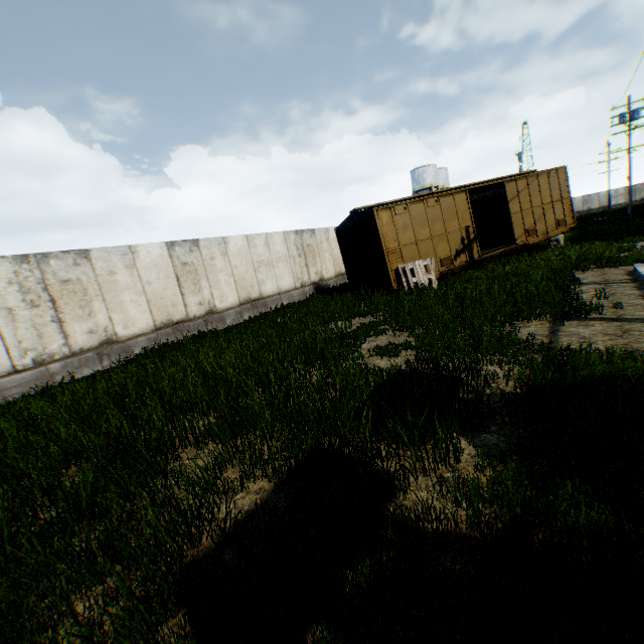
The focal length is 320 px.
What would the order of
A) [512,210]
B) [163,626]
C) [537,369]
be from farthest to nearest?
[512,210] > [537,369] > [163,626]

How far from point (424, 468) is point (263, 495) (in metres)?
1.62

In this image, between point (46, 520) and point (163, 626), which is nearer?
point (163, 626)

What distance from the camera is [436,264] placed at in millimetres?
13641

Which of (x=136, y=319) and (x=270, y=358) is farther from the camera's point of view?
(x=136, y=319)

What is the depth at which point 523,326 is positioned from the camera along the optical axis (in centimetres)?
667

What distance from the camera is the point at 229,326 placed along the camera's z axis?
41.0ft

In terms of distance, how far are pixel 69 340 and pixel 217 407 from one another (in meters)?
6.93

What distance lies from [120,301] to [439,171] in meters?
57.0

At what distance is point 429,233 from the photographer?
1344cm

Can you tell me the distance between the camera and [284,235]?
1609 centimetres

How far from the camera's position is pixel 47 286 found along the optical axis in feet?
29.2

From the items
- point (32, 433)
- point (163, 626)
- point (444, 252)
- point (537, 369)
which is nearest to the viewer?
point (163, 626)

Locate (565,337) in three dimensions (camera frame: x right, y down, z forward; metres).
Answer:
(4.28, 0.27, 5.68)

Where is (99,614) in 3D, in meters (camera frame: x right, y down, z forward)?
(-1.53, 2.00, 2.21)

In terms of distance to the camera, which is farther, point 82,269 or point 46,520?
point 82,269

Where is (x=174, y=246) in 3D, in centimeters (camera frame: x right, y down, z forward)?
(-536, -276, 1172)

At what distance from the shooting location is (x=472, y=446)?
329 centimetres

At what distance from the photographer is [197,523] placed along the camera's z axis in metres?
3.05

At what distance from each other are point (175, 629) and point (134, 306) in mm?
10248

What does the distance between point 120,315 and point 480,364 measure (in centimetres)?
1036

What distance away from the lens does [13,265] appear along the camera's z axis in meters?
8.37

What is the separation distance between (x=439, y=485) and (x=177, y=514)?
237 cm
